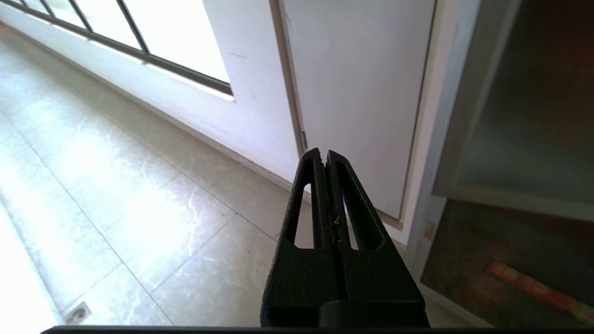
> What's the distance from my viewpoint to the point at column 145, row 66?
~205 cm
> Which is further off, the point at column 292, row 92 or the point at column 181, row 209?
the point at column 181, row 209
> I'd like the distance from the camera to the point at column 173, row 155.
~214 cm
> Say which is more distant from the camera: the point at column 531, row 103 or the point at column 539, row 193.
the point at column 539, row 193
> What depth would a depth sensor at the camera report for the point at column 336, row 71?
~104 cm
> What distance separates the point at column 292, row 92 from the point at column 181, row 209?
~104 cm
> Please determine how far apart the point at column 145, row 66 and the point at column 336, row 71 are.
~160 cm
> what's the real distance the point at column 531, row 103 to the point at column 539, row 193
~16 cm
